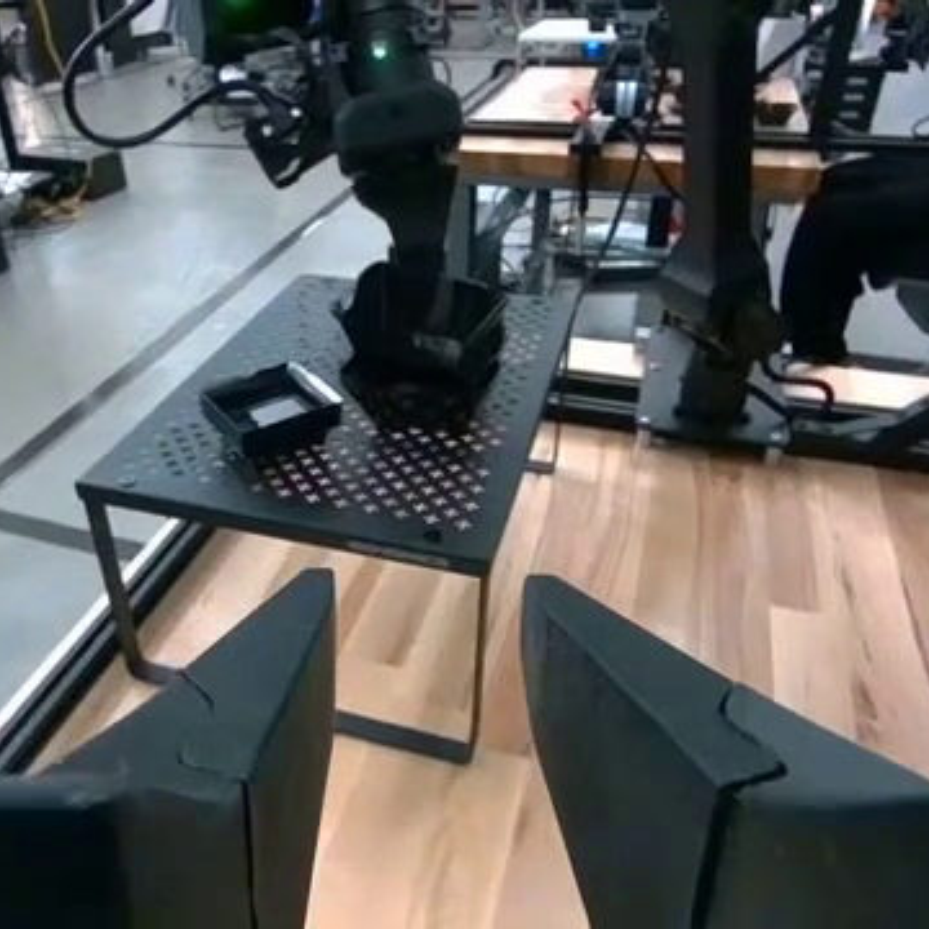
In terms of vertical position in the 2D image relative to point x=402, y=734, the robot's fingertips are further up.
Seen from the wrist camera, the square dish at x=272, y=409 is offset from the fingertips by 6.5 cm to the left.
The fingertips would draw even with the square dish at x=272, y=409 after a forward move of 36.7 cm.
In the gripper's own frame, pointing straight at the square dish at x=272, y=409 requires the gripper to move down.
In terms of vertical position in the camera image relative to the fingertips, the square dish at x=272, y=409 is further up.
